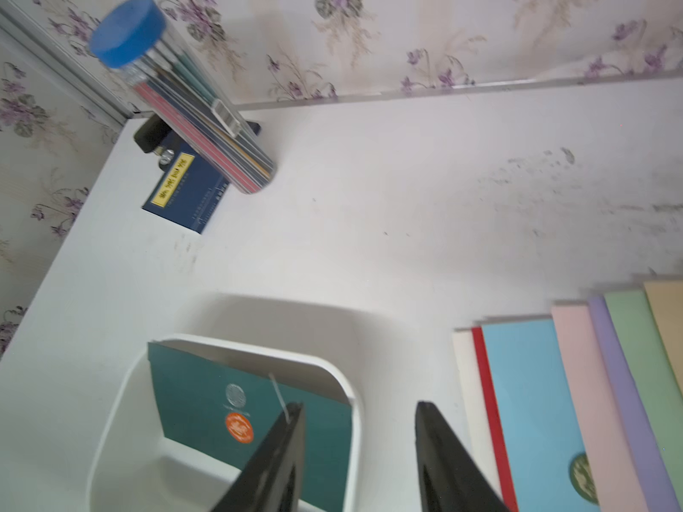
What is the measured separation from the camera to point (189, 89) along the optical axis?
0.973ft

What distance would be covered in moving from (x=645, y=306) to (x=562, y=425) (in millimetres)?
120

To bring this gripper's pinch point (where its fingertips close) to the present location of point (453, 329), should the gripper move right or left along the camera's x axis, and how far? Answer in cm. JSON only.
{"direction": "right", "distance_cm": 10.5}

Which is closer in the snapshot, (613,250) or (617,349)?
(617,349)

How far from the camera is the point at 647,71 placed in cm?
31.3

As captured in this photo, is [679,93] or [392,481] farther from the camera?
[679,93]

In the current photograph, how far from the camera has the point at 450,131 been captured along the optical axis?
13.96 inches

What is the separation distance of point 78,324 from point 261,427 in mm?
366

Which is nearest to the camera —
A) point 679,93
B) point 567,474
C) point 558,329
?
point 567,474

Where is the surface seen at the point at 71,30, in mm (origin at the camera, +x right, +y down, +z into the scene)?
(-451, -351, 497)

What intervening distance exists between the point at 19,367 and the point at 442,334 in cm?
59.7

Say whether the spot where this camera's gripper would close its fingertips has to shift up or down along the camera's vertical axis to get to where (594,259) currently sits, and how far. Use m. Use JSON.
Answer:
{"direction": "up", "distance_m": 0.047}

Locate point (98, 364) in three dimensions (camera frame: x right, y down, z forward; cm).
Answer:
(-32.2, 13.5, 39.6)

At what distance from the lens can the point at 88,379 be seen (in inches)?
15.47

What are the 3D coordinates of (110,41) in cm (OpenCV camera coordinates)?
(-19.6, -17.0, 25.2)

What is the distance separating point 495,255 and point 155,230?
47.6 cm

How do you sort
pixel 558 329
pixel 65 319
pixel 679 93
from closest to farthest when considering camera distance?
pixel 558 329, pixel 679 93, pixel 65 319

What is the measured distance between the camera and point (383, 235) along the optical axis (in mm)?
333

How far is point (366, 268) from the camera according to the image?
0.325m

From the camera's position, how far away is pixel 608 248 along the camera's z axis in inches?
10.16

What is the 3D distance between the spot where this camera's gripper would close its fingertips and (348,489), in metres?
0.146

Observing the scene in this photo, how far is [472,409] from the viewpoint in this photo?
0.248m

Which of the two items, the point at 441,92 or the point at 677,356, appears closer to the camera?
the point at 677,356

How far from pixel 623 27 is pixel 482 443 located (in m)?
0.434

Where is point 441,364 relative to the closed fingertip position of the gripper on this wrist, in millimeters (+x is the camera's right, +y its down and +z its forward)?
(90, 45, 173)

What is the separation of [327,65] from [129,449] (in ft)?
1.679

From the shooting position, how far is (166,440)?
32.8 cm
